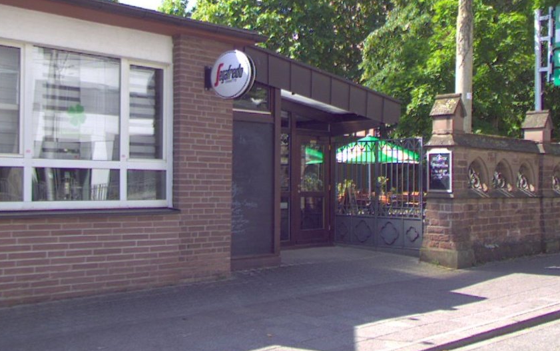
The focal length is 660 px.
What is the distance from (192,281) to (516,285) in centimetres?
459

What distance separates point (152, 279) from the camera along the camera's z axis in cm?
839

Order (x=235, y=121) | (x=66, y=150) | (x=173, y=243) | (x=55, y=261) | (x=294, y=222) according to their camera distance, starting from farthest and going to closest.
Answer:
(x=294, y=222) > (x=235, y=121) > (x=173, y=243) > (x=66, y=150) > (x=55, y=261)

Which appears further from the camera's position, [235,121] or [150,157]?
[235,121]

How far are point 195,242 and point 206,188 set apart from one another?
2.37 feet

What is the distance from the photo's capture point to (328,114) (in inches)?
519

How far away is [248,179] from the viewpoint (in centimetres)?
1009

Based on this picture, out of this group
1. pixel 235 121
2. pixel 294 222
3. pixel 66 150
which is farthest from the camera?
pixel 294 222

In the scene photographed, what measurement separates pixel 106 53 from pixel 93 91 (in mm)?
506

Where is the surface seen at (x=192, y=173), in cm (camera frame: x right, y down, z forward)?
(-120, -2, 888)

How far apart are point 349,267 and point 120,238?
154 inches

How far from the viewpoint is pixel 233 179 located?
9.54m

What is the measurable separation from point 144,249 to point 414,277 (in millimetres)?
4107

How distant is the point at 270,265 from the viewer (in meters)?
10.2

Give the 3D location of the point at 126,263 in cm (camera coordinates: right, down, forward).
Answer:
(-192, 106, 813)

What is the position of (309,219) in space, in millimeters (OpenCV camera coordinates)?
(601, 883, 13757)

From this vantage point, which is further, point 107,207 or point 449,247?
point 449,247

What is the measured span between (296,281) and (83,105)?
3.62 m

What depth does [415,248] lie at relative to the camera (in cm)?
1279

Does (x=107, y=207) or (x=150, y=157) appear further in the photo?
(x=150, y=157)

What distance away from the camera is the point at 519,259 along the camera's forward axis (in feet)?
40.6

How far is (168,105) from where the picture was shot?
8.96m

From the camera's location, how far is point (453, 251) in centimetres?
1141
